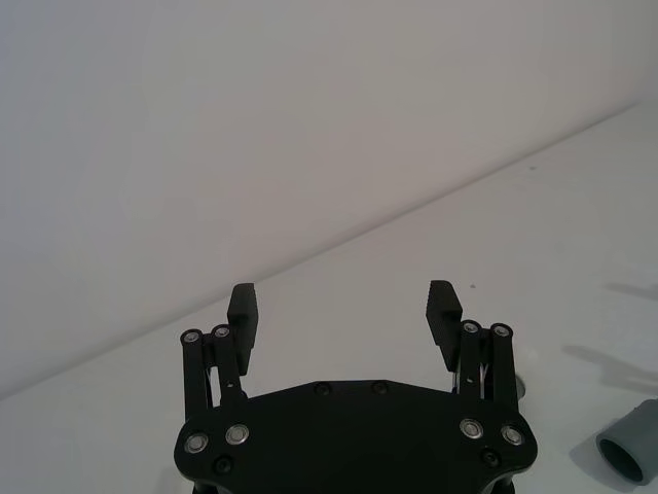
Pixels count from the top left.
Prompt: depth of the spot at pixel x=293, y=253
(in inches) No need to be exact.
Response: The camera is 16 inches from the spot at pixel x=293, y=253.

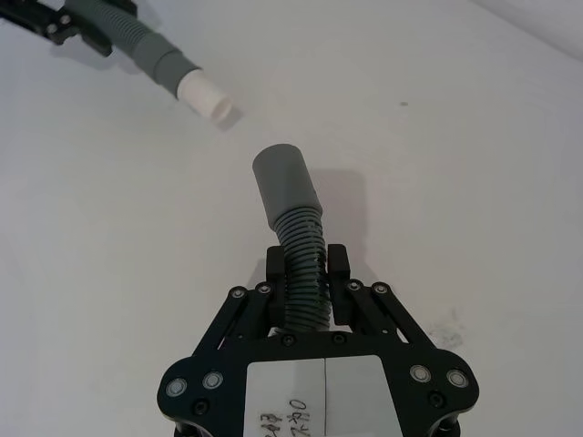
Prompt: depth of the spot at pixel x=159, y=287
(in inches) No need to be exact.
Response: The camera is 8 inches from the spot at pixel x=159, y=287.

